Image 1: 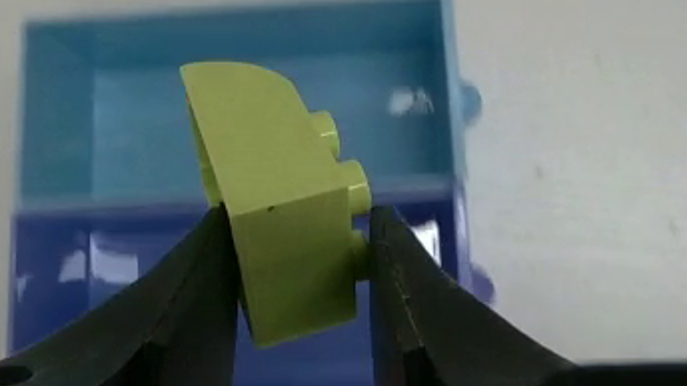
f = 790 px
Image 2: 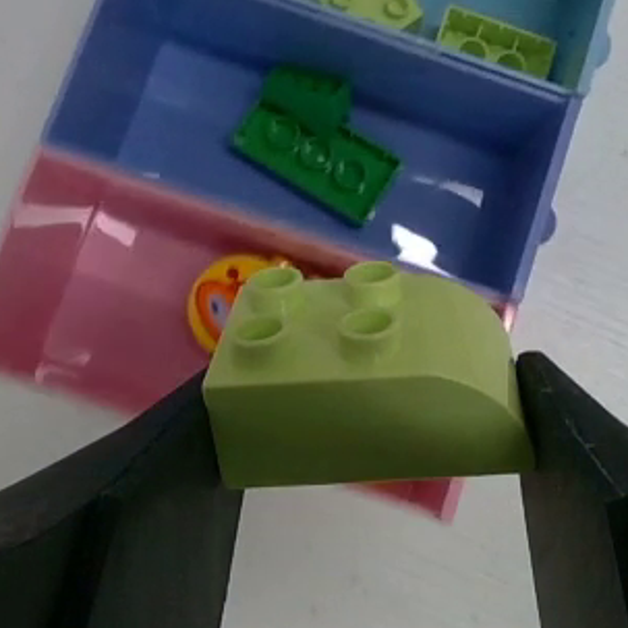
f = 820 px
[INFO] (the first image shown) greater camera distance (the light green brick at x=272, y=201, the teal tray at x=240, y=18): the teal tray
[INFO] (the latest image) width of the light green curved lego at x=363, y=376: 4.8 cm
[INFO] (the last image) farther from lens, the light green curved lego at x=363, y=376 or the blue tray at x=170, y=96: the blue tray
